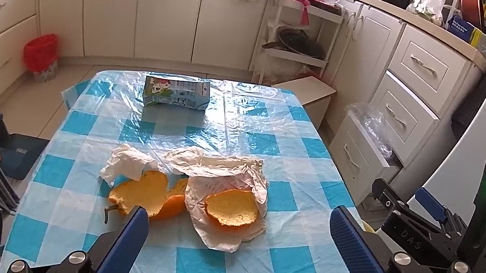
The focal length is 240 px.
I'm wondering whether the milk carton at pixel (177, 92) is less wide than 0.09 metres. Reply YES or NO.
YES
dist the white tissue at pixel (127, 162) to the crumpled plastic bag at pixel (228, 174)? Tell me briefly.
About 0.131 metres apart.
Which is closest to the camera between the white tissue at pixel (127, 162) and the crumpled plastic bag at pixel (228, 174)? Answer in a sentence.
The white tissue is the nearer one.
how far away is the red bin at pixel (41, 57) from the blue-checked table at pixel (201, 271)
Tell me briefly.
Straight line: 1.493 metres.
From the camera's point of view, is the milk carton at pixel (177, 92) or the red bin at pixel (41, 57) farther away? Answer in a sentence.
It would be the red bin.
